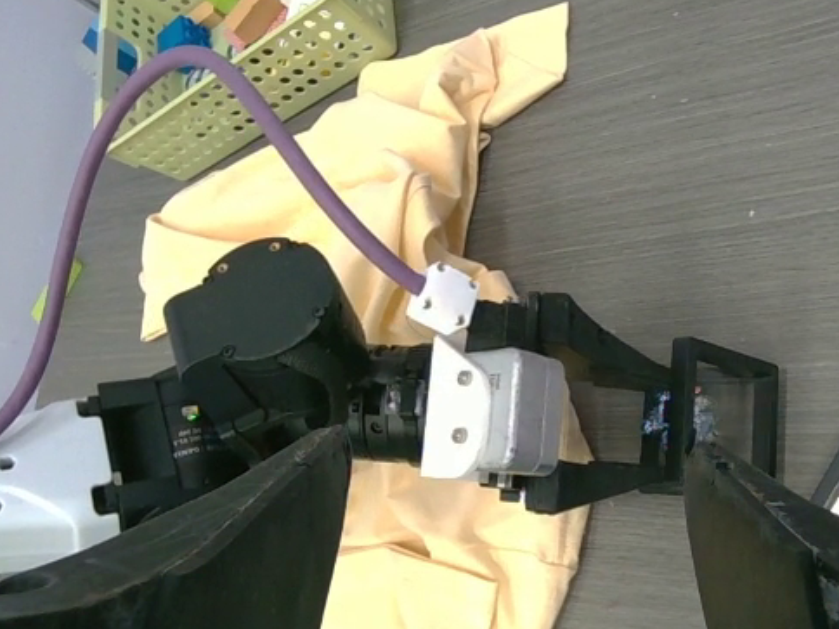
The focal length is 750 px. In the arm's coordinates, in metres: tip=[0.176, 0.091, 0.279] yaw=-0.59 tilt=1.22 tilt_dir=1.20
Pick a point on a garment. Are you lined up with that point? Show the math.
Garment: at (458, 565)
Where the gripper would land if it went straight down: (800, 532)
Error right in the image: about -0.194 m
Error up in the image: about -0.014 m
Image right, in the arm's axes = (cos(yaw), sin(yaw)) = (cos(-0.59), sin(-0.59)) = (0.831, -0.556)
Image up, in the arm's axes = (-sin(yaw), cos(yaw)) = (0.556, 0.831)
Move = error right * image right + error up * image up = -0.194 * (0.831, -0.556) + (-0.014) * (0.556, 0.831) = (-0.169, 0.096) m
Goal = tip + move = (0.176, 0.091) + (-0.169, 0.096) = (0.007, 0.187) m
Length of the move = sqrt((-0.169)^2 + 0.096^2) = 0.194 m
Lined up (within 0.02 m)? 0.194 >= 0.02, so no
